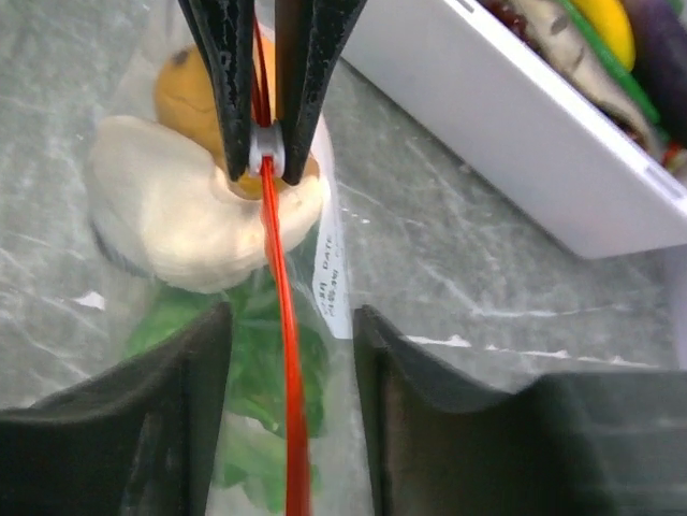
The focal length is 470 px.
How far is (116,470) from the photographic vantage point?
0.060 meters

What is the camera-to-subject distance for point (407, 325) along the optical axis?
411mm

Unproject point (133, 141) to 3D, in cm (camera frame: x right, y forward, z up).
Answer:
(-7.3, 15.6, 4.0)

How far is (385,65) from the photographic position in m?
0.424

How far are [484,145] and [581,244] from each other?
0.147m

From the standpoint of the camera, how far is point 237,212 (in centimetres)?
14.5

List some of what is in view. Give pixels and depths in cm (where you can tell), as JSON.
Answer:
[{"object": "pale mushroom", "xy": [167, 210], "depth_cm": 14.9}, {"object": "orange-red zipper", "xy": [287, 323]}, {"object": "green lettuce", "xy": [259, 364]}, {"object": "orange fruit", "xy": [185, 92], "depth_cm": 15.0}]

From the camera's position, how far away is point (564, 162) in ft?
1.299

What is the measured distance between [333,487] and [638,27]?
507mm

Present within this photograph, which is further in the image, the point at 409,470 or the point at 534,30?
the point at 534,30

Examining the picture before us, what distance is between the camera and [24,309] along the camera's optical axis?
297 millimetres

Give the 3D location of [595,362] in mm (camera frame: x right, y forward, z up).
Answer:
(252, 485, -105)

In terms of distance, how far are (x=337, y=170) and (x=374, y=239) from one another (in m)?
0.070

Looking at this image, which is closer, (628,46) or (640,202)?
(640,202)

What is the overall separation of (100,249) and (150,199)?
0.208 metres

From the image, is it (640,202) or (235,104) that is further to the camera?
(640,202)

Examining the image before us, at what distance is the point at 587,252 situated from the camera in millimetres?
487

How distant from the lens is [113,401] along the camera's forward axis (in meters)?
0.074
